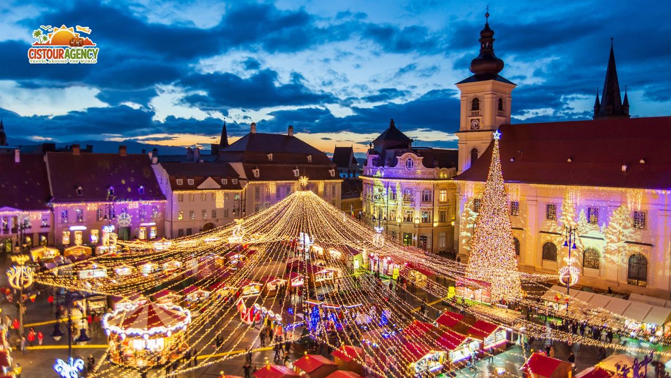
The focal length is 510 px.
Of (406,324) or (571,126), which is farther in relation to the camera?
(571,126)

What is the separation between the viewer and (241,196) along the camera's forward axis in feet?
174

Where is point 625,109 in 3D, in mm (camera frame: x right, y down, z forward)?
(37771, -10324, 66812)

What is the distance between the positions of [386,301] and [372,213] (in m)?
22.6

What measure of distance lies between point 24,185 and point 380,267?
3045cm

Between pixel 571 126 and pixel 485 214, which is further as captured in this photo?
pixel 571 126

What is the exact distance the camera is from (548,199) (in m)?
37.3

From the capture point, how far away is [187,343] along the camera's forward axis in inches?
961

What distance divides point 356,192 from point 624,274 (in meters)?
39.3

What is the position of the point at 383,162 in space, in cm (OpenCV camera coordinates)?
(500, -272, 5309)

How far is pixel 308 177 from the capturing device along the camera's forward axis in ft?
192

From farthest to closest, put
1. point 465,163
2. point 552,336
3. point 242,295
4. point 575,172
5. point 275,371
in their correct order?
point 465,163 → point 575,172 → point 242,295 → point 552,336 → point 275,371

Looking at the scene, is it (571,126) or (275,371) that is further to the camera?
(571,126)

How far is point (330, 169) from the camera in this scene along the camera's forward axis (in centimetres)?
6262

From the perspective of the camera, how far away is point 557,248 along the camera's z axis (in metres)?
37.0

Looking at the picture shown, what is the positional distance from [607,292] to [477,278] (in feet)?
30.9

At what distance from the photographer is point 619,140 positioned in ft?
119

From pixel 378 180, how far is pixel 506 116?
1351 centimetres

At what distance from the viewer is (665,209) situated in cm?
3181

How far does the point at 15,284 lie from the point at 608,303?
2948cm

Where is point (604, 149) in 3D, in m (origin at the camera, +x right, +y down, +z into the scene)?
(19.12, -2.79, 36.56)

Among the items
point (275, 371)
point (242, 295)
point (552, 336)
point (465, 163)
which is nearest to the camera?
point (275, 371)

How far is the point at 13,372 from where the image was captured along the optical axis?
778 inches
